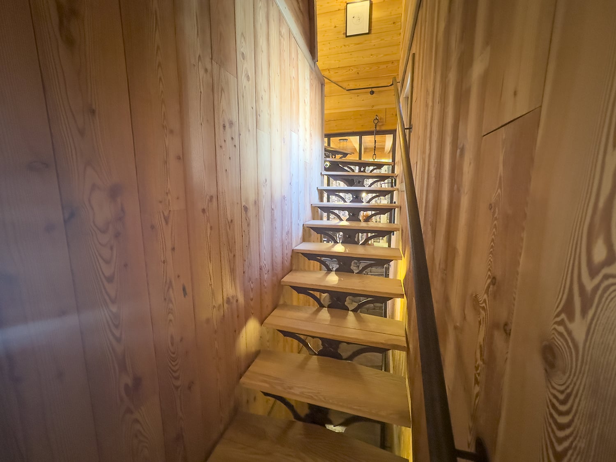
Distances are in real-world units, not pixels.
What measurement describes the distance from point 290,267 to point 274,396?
3.17ft

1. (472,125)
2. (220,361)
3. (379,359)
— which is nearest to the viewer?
(472,125)

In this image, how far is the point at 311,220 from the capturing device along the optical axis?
282cm

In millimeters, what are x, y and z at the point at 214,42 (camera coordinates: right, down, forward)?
(-425, -864, 1124)

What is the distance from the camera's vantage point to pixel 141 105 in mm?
783

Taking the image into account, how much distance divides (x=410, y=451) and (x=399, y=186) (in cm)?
223

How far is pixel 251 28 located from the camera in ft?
4.63

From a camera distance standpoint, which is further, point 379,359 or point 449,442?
point 379,359

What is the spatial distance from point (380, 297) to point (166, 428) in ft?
4.42

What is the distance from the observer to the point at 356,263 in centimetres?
306

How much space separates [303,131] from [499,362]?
2.39 meters

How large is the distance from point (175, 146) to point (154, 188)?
0.64 ft

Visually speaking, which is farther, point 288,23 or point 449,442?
point 288,23

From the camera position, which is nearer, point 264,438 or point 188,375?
point 188,375

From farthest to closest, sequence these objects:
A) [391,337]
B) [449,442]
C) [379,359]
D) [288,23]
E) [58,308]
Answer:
1. [379,359]
2. [288,23]
3. [391,337]
4. [58,308]
5. [449,442]

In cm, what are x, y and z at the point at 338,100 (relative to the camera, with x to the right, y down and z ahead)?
(56, -240, 453)

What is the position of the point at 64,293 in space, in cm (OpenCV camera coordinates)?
(-60, 15, 60)

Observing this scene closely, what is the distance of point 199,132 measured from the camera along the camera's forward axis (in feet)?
3.43

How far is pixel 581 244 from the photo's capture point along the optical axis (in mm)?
312

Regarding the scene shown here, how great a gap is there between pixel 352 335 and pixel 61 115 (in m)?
1.55

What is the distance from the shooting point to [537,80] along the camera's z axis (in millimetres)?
414

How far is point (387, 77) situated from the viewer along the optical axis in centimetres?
410

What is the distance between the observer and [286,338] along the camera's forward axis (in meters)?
2.27
